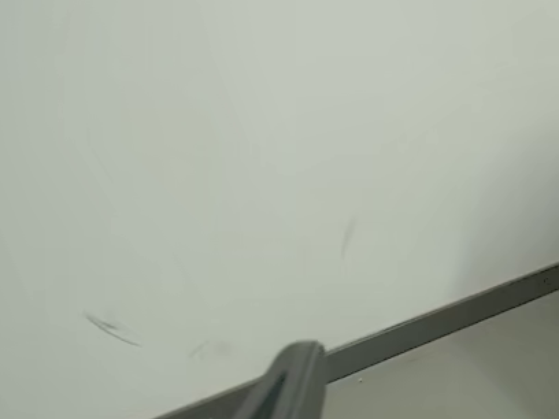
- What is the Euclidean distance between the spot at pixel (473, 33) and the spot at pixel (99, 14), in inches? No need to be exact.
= 15
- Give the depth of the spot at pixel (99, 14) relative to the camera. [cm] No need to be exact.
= 67
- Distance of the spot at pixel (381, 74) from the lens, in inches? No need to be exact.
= 30
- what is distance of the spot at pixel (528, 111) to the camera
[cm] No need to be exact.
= 82
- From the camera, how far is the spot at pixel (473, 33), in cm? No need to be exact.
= 76
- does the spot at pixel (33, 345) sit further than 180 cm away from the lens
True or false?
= false
